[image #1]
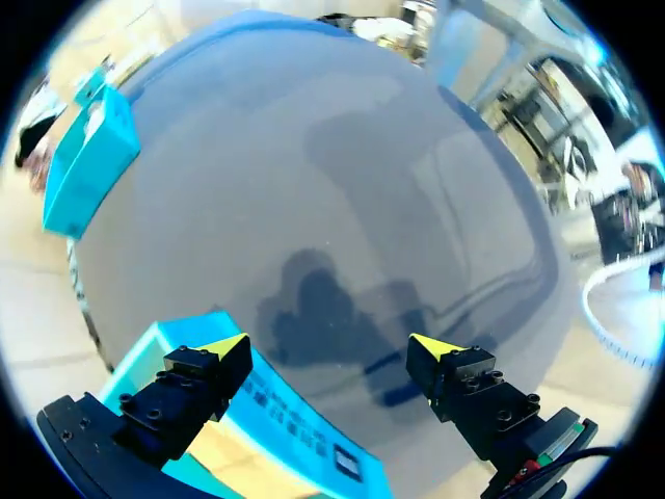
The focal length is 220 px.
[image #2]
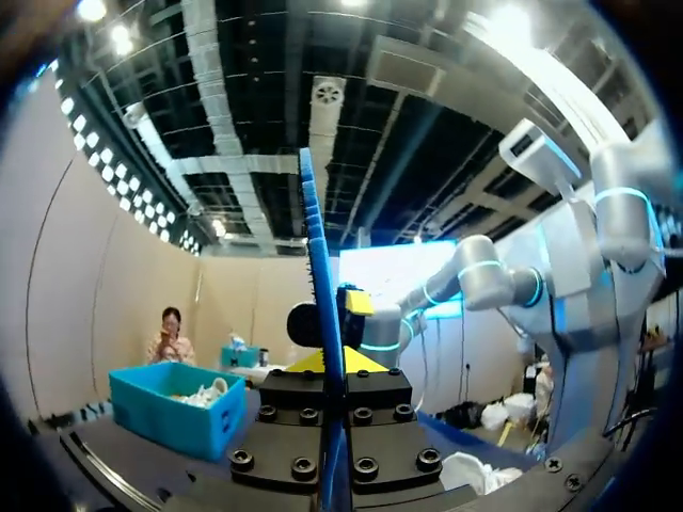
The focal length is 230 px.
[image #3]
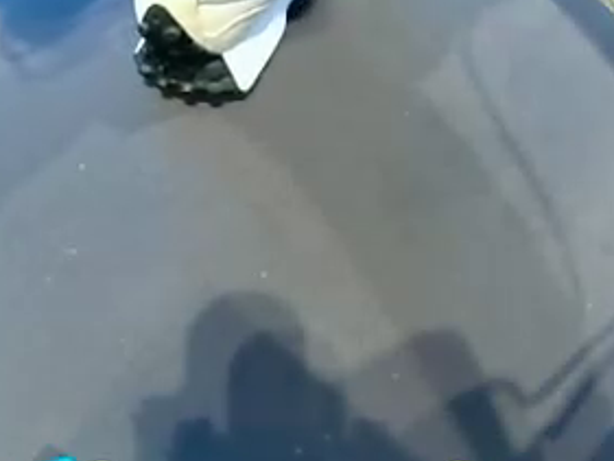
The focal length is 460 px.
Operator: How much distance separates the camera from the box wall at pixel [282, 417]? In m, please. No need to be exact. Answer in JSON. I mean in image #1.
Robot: {"answer_m": 0.18}
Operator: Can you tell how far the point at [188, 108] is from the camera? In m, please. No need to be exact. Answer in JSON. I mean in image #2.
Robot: {"answer_m": 3.24}
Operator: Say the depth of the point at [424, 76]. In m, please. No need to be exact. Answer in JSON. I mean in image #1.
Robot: {"answer_m": 0.36}
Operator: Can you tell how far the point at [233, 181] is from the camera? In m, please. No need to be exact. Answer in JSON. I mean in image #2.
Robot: {"answer_m": 4.81}
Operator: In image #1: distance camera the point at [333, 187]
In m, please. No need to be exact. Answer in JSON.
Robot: {"answer_m": 0.30}
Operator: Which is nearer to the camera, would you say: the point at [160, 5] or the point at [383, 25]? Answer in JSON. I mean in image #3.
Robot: {"answer": "point at [160, 5]"}
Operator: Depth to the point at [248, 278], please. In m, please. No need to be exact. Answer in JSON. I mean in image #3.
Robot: {"answer_m": 0.28}
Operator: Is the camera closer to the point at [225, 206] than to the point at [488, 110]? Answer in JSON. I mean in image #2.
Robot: {"answer": false}
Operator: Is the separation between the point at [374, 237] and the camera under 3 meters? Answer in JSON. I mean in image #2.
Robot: {"answer": false}
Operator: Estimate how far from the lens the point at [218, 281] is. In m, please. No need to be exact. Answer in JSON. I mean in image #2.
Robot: {"answer_m": 2.53}
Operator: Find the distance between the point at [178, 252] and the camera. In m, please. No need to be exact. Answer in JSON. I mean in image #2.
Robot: {"answer_m": 2.23}
